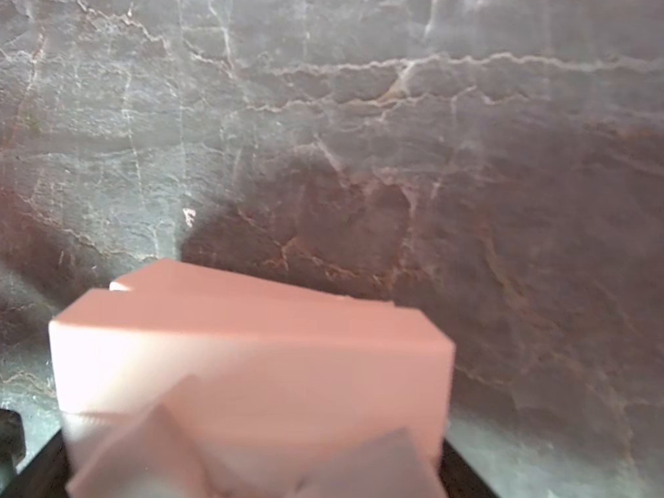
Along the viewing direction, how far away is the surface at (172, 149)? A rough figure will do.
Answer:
5 inches.
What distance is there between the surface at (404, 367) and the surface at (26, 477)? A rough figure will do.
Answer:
3 inches.
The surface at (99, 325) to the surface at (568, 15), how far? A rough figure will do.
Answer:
5 inches.
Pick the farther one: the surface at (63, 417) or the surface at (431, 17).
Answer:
The surface at (431, 17).
